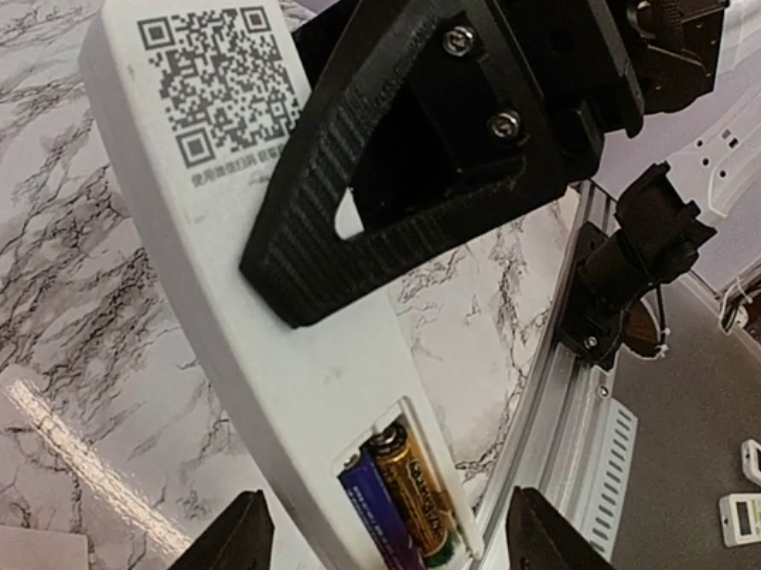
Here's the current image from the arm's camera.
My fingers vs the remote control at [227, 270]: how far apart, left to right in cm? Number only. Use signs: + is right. -2.5
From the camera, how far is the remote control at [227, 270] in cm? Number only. 6.9
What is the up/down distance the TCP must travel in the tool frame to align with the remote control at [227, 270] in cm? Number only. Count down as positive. -5.8
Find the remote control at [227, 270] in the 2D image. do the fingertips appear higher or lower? lower
